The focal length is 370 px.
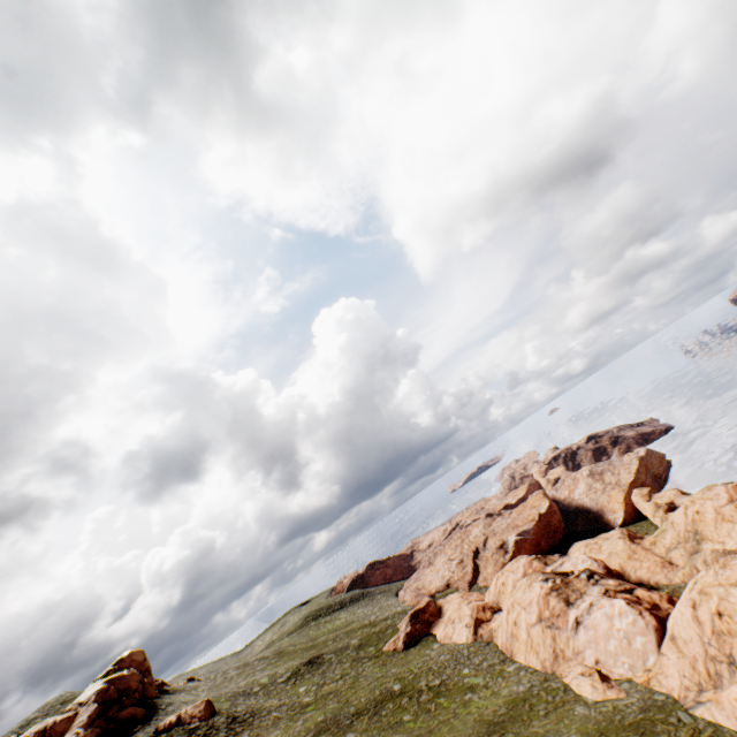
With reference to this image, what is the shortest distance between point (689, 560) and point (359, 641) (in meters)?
44.6

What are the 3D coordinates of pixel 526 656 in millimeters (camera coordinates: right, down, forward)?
(14583, 26567, 33938)

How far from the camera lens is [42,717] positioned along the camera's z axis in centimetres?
4159

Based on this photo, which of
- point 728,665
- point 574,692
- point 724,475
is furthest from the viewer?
point 724,475

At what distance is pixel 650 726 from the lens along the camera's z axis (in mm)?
20688

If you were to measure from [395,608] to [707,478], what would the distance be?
6393 centimetres

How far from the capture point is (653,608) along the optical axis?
29.6 m

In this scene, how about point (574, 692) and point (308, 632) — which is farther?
point (308, 632)

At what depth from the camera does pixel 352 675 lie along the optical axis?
4509 cm

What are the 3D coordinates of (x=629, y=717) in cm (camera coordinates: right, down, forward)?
(1558, 2088, 2202)

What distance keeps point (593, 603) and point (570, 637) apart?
3.52 meters

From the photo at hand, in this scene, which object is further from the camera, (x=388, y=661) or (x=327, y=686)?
(x=388, y=661)

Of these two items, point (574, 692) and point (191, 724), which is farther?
point (191, 724)

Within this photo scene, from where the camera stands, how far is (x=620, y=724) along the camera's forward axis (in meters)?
21.6

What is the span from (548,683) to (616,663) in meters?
5.38

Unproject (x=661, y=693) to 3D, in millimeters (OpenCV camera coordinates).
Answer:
(18752, 20815, 23578)

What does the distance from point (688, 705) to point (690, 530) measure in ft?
101

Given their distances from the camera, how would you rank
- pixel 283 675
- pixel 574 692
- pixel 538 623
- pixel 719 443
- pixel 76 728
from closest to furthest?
pixel 574 692 → pixel 538 623 → pixel 76 728 → pixel 283 675 → pixel 719 443

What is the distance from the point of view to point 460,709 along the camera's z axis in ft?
97.0

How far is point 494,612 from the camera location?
46406 mm

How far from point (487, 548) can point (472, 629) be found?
3279 centimetres

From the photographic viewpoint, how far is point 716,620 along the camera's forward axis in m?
23.1

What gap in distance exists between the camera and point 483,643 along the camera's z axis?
4141 centimetres
